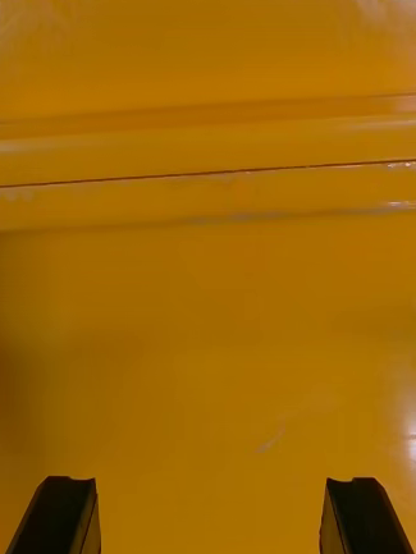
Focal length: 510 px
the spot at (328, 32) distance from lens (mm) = 205
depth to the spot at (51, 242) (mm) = 240
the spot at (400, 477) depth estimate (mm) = 282
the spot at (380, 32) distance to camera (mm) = 205
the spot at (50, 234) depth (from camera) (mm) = 239
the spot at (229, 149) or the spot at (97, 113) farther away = spot at (97, 113)
